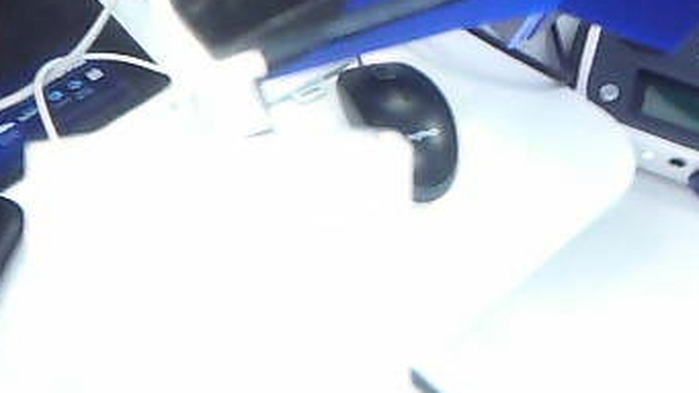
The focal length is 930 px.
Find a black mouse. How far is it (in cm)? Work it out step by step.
Pixel: (388, 97)
Edges: (362, 66), (454, 177)
Size in pixels = sqrt((454 - 362)**2 + (177 - 66)**2) = 144 px
Real size ~ 9.3 cm
Depth = focal length * real size / size in pixels = 930 * 9.3 / 144 = 60.1 cm
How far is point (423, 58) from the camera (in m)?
0.645
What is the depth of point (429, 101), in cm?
57.2
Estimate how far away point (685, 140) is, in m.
0.632
